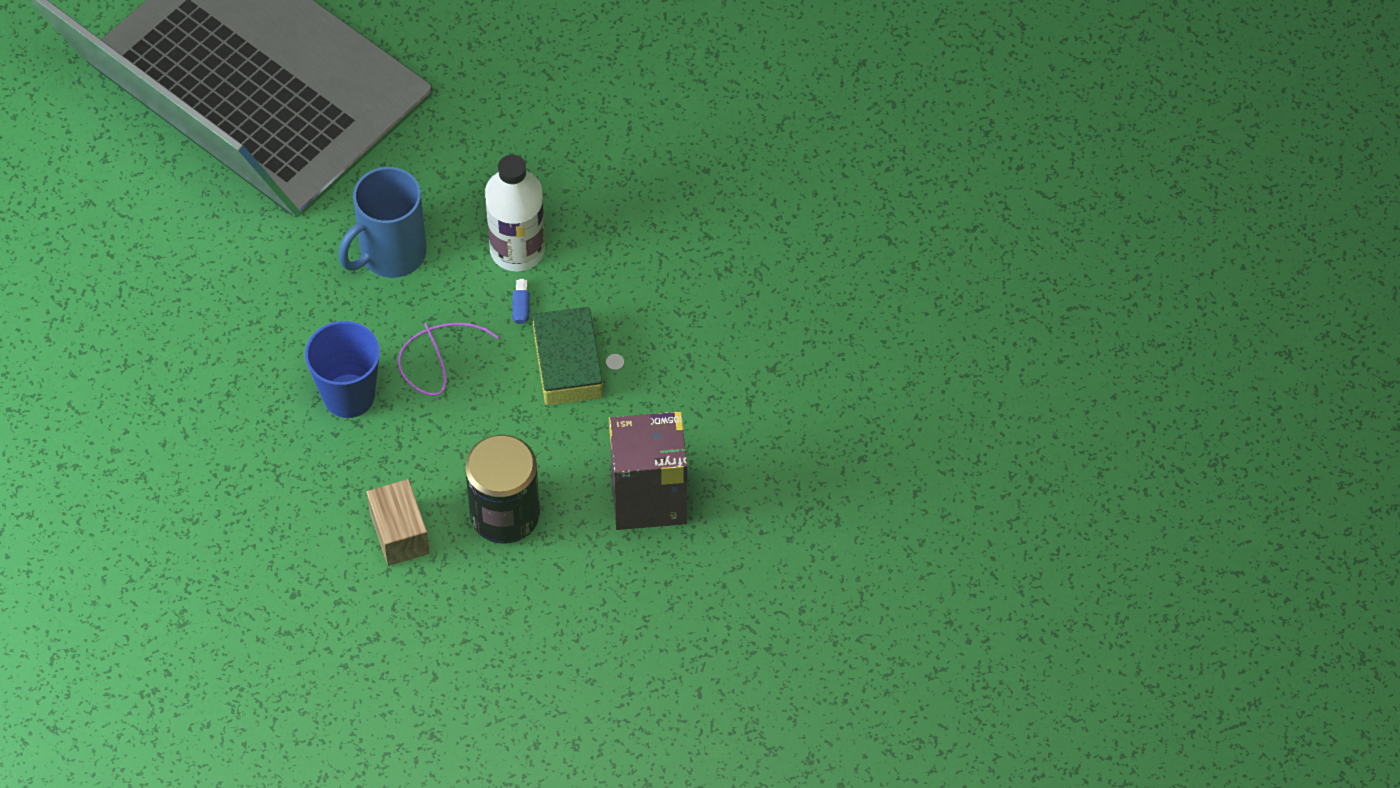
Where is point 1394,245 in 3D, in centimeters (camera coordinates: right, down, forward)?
(77.2, -16.5, 393.7)

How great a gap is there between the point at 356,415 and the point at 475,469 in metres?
0.215

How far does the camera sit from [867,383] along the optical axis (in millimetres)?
3841

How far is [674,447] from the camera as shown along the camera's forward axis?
365.4cm

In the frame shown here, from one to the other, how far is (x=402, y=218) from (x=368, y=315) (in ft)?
0.425

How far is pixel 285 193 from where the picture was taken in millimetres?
3948

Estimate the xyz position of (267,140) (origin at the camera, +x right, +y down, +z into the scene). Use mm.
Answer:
(-486, -285, 3985)

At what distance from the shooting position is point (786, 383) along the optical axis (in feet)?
12.600

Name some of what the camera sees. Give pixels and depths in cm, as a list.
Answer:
- block [398, 522]: 369.3 cm

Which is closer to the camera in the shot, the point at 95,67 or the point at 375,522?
the point at 375,522

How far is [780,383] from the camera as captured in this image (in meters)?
3.840

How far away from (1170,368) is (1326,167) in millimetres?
329

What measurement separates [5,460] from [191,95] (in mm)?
498

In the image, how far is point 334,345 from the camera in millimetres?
3795

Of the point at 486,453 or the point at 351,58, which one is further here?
the point at 351,58

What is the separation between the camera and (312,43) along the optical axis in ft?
13.301

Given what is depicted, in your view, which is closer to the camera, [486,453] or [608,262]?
[486,453]

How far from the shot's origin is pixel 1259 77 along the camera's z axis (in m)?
4.053
